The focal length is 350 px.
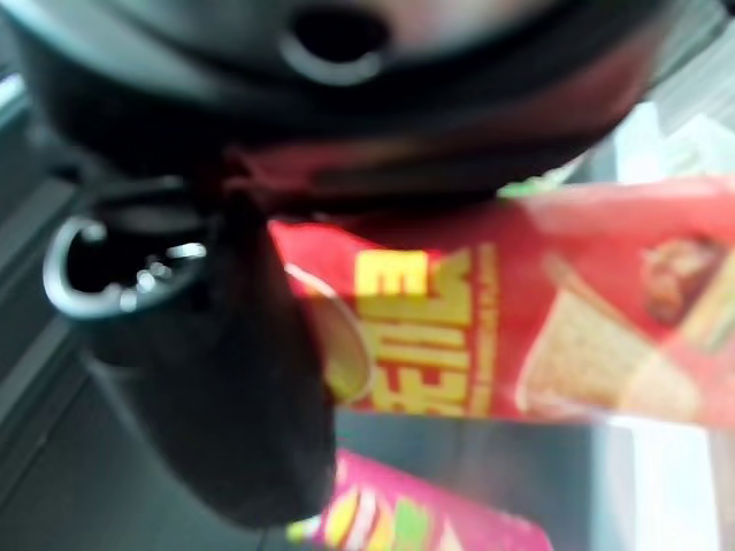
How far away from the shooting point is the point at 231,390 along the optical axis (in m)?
0.07

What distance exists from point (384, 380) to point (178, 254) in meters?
0.06

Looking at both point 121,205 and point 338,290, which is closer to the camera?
point 121,205

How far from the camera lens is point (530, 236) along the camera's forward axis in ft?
0.27

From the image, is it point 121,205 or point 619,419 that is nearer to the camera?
point 121,205

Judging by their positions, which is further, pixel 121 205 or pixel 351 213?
pixel 351 213

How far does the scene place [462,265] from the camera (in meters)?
0.08

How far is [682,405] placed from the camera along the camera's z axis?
0.09 m

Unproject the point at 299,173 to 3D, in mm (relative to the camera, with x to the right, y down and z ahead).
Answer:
(-12, -18, 61)

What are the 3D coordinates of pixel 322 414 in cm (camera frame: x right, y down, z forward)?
(-1.2, 3.6, 9.0)

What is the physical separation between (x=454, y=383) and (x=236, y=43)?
3.32 inches

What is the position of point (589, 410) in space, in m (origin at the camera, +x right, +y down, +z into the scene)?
(0.057, 0.035, 0.089)

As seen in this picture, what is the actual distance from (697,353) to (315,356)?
93 millimetres

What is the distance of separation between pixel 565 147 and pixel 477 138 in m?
0.02

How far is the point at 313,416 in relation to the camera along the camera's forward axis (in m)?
0.09

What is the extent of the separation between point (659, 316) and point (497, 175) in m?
0.06

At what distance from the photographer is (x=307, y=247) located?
8.9 cm

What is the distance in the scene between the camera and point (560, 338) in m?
0.09

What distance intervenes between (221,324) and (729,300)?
0.365 ft

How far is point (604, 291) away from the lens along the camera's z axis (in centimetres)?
8.3

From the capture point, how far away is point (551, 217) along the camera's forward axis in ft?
0.28
